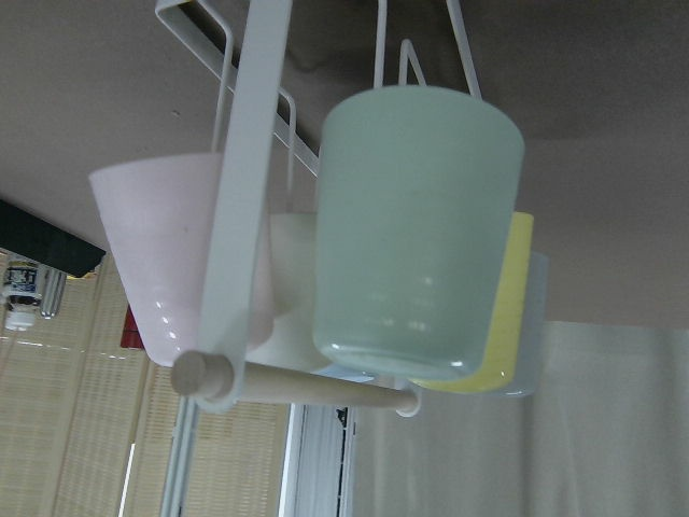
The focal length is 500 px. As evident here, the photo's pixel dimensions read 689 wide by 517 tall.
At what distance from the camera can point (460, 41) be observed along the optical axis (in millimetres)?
224

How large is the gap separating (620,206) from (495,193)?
29.7 centimetres

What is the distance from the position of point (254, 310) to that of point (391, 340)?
3.09 inches

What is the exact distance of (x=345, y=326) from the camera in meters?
0.153

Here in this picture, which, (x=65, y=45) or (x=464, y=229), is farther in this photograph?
(x=65, y=45)

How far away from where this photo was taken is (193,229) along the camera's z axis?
0.632 ft

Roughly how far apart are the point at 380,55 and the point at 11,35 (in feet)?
0.710

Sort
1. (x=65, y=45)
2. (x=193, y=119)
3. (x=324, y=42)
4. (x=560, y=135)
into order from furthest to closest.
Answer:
(x=193, y=119) → (x=560, y=135) → (x=65, y=45) → (x=324, y=42)

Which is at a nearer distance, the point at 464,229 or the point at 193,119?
the point at 464,229

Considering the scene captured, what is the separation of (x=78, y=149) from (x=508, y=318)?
0.359m

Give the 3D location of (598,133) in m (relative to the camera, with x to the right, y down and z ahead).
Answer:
(0.154, -0.078, 0.305)

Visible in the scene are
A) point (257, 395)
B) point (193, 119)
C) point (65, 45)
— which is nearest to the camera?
point (257, 395)

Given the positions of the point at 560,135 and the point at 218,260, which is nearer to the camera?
the point at 218,260

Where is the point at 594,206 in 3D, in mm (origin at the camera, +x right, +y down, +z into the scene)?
(203, -45, 408)

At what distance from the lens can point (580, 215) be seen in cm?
43.0

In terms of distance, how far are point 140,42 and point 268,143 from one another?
0.148m

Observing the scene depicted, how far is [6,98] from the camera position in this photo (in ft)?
1.117

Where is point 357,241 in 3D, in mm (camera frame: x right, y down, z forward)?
(4, -6, 156)

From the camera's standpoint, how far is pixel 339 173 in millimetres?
167

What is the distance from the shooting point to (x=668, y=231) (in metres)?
0.440

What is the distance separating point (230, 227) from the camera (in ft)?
0.560

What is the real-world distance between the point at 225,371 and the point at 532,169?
0.933 feet

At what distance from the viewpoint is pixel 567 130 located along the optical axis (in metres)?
0.308
